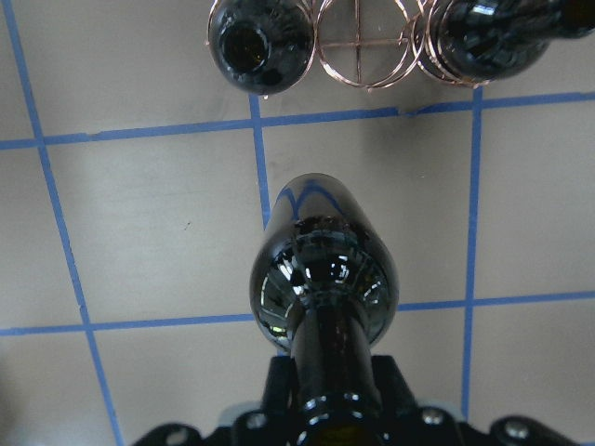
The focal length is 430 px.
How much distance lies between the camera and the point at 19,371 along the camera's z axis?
0.58 m

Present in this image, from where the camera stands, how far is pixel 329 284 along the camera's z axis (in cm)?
17.5

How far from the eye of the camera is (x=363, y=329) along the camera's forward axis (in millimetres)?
166

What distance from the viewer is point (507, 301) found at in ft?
1.74

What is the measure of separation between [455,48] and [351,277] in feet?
0.74

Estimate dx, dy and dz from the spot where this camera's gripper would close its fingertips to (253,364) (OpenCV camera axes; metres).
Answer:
(-0.072, 0.128, 0.405)

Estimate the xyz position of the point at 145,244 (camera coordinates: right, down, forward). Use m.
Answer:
(-0.184, 0.026, 0.517)

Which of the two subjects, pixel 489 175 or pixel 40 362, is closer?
pixel 489 175

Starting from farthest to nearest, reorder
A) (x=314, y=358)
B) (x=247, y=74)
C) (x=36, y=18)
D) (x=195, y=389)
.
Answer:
(x=195, y=389)
(x=36, y=18)
(x=247, y=74)
(x=314, y=358)

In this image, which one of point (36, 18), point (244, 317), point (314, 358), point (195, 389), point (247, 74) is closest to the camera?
point (314, 358)

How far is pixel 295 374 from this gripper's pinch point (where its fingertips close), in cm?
3.3

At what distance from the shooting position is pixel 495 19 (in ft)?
0.91

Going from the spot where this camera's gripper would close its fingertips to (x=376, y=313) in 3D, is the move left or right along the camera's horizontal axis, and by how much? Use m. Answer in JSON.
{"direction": "right", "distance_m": 0.021}

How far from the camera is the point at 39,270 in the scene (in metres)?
0.53

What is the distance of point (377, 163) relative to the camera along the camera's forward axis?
0.48 metres

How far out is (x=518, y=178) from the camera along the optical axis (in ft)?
1.58

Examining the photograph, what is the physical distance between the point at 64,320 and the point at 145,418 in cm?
17.6

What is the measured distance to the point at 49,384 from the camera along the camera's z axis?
58.3 cm

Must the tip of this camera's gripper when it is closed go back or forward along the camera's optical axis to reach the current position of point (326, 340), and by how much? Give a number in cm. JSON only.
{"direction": "back", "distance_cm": 2.0}

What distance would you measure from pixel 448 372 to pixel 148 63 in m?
0.52

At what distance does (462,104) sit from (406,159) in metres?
0.08

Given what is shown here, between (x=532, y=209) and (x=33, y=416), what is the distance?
708 millimetres

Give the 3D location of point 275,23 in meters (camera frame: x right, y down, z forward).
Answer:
(-0.016, -0.130, 0.282)

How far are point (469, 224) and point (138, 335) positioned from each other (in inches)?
17.00

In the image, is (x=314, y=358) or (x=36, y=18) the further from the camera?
(x=36, y=18)

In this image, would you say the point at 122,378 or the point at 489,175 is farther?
the point at 122,378

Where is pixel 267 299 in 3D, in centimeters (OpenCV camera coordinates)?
(-1.4, 3.4, 19.0)
